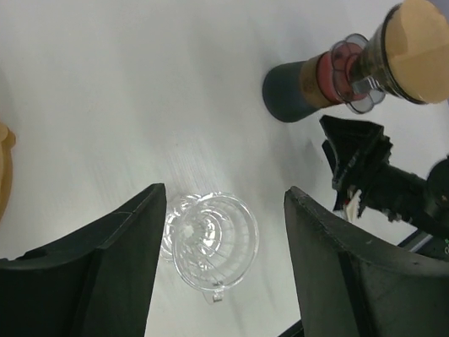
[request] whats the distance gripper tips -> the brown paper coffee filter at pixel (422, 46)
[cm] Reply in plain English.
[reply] The distance separating the brown paper coffee filter at pixel (422, 46) from the fingertips is 28.9 cm.
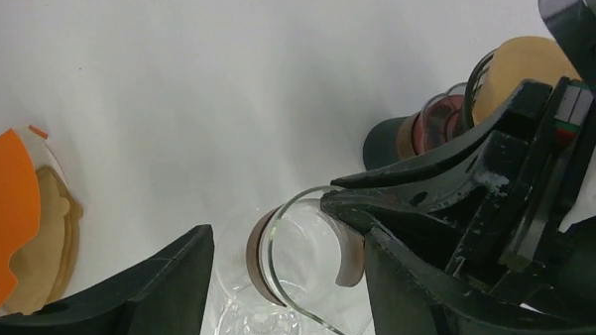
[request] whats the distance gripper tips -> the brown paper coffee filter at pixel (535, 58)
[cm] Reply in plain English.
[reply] The distance separating the brown paper coffee filter at pixel (535, 58) from the fingertips is 24.8 cm.
